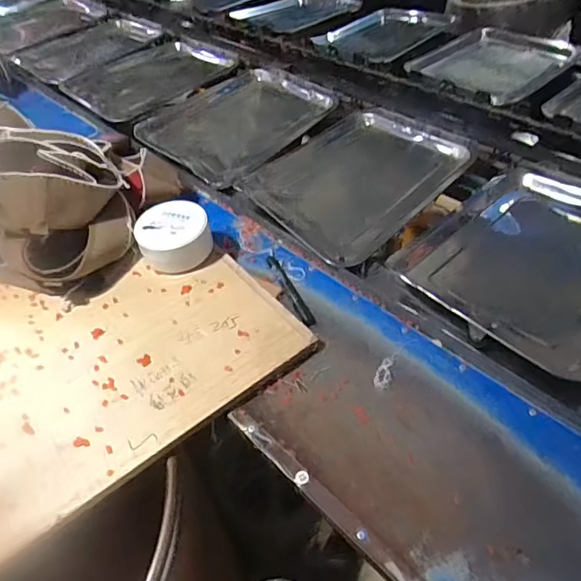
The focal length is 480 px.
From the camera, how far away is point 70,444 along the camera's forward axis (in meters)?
0.521

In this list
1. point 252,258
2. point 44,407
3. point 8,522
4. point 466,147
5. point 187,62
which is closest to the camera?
point 8,522

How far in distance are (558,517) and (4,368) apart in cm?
63.3

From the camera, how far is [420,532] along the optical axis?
1.496 feet

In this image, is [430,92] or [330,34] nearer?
[430,92]

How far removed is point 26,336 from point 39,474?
0.197 meters

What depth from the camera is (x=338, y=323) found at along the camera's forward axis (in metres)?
0.641

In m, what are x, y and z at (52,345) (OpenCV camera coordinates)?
(-0.304, 0.070, 0.613)

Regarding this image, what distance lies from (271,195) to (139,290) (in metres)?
0.280

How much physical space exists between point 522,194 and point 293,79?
0.575m

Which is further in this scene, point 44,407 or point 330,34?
point 330,34

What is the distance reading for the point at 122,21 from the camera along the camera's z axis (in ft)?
4.844

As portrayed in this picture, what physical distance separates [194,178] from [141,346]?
389 mm

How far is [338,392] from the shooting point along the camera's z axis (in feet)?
1.873

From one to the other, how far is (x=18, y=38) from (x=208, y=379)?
56.64 inches

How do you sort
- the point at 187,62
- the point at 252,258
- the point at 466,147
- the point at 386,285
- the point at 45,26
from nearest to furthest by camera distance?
the point at 386,285, the point at 252,258, the point at 466,147, the point at 187,62, the point at 45,26

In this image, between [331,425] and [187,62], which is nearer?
[331,425]

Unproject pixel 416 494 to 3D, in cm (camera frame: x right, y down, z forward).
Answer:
(12.6, 20.4, 48.0)

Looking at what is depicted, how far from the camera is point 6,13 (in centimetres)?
159.9

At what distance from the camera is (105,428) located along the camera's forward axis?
21.03 inches

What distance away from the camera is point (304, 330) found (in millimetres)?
612

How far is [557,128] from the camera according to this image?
2.894 feet

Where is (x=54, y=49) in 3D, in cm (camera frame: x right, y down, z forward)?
(-68.1, -69.6, 138.7)
